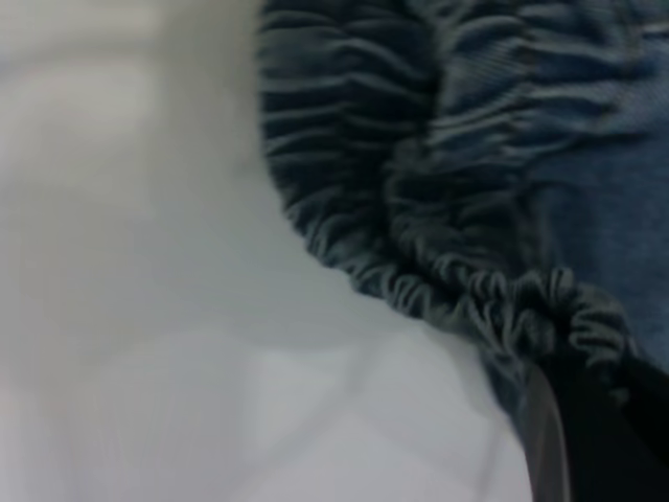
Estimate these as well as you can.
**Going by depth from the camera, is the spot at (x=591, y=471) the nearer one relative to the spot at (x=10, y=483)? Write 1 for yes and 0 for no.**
1

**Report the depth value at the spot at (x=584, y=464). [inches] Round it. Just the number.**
3

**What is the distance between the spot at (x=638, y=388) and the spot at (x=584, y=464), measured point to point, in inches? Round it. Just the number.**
1

